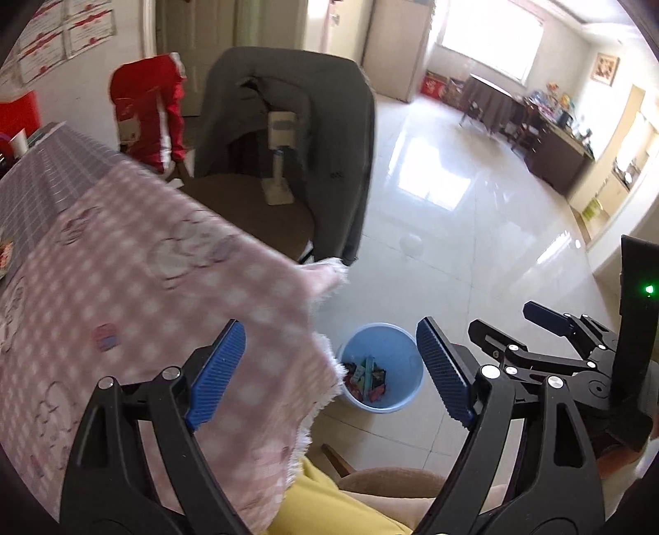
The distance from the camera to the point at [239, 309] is 16 cm.
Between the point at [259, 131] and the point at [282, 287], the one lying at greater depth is the point at [259, 131].
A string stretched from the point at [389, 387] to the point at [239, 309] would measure 75 cm.
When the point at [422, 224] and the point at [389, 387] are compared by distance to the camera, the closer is the point at [389, 387].
